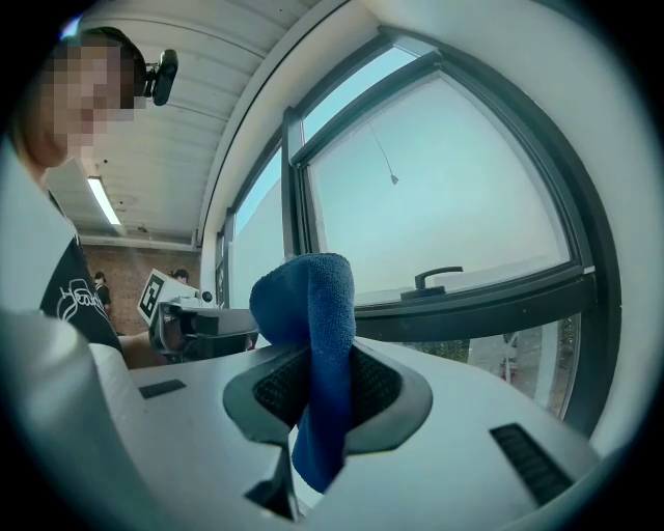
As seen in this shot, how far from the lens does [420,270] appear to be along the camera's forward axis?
40.5 centimetres

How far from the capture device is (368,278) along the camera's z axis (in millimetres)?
521

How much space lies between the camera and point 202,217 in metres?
2.209

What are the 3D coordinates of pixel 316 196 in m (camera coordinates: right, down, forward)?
(-0.078, -0.319, 0.722)

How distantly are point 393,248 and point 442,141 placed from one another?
0.377 metres

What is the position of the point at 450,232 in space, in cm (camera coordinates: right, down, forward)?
(31.0, -7.9, 35.4)

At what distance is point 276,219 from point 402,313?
0.936 metres

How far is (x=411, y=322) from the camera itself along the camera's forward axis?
14.57 inches

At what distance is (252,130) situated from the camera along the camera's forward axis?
41.64 inches

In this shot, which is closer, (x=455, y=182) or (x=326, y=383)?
(x=326, y=383)

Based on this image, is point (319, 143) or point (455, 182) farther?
point (319, 143)

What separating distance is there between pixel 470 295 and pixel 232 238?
2429 millimetres

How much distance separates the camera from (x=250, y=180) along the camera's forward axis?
1566mm

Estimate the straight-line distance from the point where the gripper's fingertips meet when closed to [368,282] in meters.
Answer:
0.433

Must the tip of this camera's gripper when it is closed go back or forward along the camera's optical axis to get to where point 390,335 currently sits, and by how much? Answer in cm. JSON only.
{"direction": "forward", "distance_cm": 29.8}

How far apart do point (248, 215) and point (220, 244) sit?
156.0 centimetres

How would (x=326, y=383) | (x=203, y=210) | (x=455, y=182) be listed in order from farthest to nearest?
(x=203, y=210)
(x=455, y=182)
(x=326, y=383)

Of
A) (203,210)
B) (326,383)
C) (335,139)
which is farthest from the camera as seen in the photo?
(203,210)

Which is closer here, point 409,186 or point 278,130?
point 409,186

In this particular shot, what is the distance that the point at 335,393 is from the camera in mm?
79

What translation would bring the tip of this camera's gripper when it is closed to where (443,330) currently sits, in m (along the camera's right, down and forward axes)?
(0.272, 0.110, 0.208)

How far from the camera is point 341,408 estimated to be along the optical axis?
0.076 m

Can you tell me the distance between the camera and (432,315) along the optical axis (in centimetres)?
33.6

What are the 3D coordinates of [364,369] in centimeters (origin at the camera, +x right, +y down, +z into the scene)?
(1.8, 6.0, 7.7)

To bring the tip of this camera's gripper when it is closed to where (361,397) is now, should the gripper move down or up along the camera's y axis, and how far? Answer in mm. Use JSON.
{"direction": "down", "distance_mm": 28}

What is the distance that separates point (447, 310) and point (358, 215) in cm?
41.8

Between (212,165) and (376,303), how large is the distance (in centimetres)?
215.9
